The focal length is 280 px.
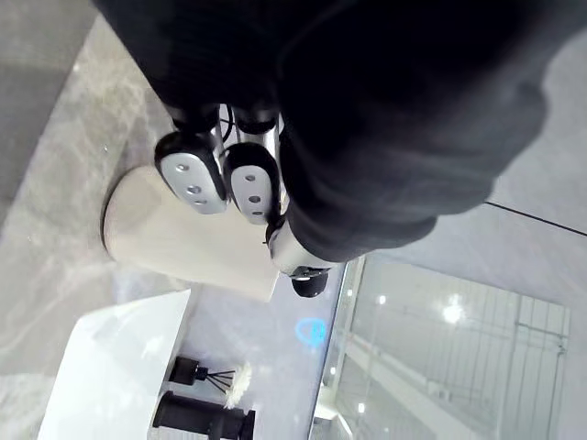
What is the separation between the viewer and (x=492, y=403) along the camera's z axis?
61.7 centimetres

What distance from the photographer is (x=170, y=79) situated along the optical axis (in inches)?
2.79

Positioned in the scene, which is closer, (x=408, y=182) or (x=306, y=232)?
(x=408, y=182)

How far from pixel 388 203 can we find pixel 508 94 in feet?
0.089

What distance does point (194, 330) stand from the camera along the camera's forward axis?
0.559 metres

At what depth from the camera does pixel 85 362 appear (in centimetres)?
19.3

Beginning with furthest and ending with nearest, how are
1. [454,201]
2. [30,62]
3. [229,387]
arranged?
[229,387]
[30,62]
[454,201]

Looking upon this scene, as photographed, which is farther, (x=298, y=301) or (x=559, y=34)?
(x=298, y=301)

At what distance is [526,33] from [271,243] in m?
0.100

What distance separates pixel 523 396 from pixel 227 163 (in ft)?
2.774

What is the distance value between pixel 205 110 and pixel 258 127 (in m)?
0.018

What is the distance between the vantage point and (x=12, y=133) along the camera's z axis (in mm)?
108

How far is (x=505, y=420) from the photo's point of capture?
0.615 metres

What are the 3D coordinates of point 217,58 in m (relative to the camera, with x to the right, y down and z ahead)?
(-0.019, -0.040, 0.063)

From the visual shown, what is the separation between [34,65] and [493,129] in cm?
16.5

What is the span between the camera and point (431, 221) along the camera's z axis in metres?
0.071

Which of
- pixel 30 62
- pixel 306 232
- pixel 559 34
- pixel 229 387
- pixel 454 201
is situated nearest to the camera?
pixel 559 34

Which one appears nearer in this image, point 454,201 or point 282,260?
point 454,201

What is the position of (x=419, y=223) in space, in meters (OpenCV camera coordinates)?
(0.029, -0.002, 0.069)

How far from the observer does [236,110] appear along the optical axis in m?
0.087

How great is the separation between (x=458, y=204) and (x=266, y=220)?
78 mm

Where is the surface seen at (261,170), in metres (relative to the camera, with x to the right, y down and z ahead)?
(-0.014, -0.021, 0.094)

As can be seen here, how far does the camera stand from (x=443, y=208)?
0.208 feet
